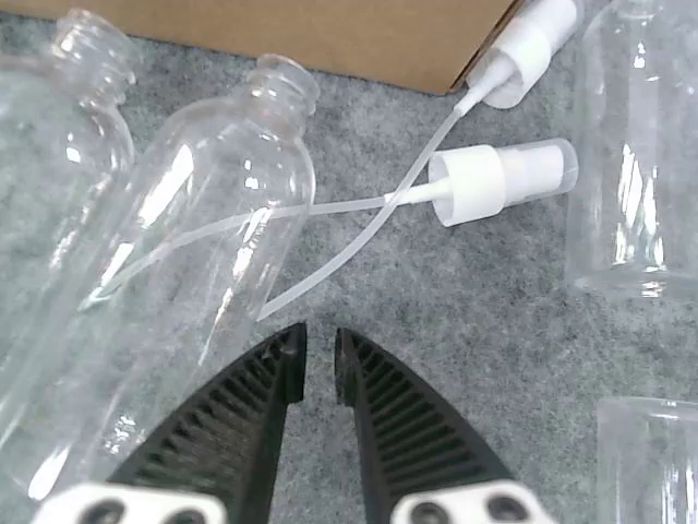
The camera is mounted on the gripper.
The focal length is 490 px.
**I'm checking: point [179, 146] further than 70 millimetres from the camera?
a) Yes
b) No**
a) Yes

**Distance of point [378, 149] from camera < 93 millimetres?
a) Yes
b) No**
b) No

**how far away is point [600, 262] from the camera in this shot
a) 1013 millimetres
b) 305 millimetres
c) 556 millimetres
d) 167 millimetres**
d) 167 millimetres

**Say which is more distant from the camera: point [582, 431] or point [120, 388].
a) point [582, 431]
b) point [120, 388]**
a) point [582, 431]

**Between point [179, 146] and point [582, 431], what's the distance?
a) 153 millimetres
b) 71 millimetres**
a) 153 millimetres

